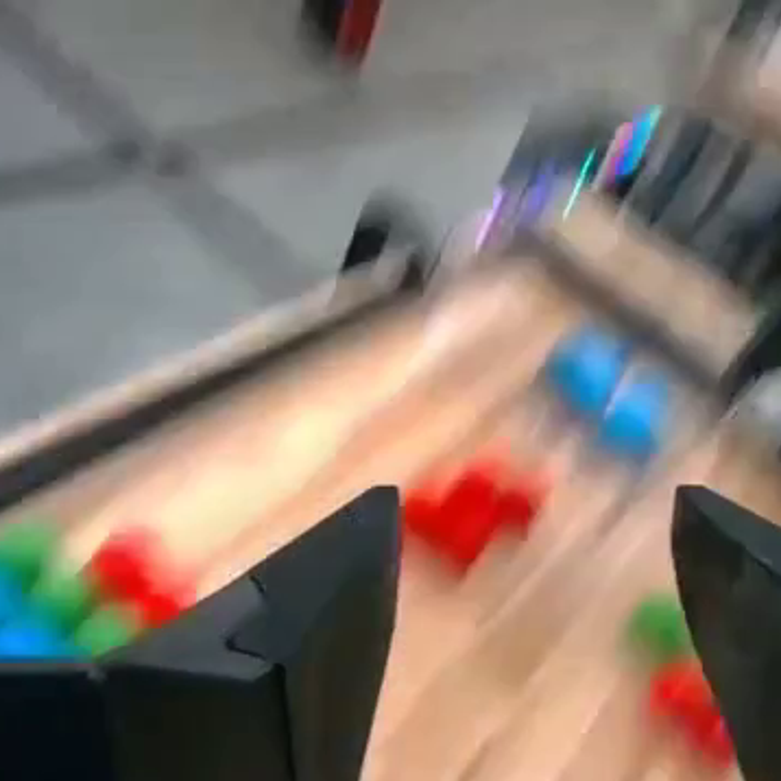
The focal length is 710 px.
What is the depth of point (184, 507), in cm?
42.2
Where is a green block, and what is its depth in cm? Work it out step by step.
Position in the image: (657, 631)
Opposite edges: (646, 598), (669, 662)
Span in pixels = sqrt((669 - 646)**2 + (662 - 598)**2) = 68 px
Actual span ~ 4.4 cm
Depth = focal length * actual span / span in pixels = 710 * 4.4 / 68 = 45.9 cm
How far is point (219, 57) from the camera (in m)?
2.49
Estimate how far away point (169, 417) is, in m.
0.45
